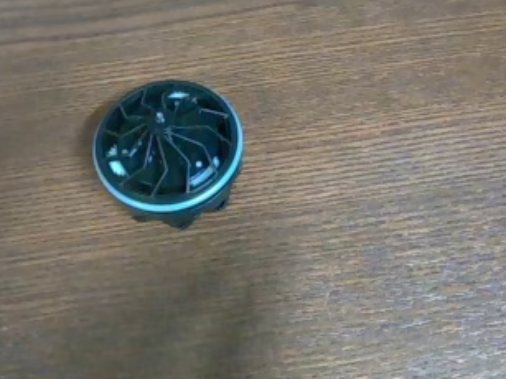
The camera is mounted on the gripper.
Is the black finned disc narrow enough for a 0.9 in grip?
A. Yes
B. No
B
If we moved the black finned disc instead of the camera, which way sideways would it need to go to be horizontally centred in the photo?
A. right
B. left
A
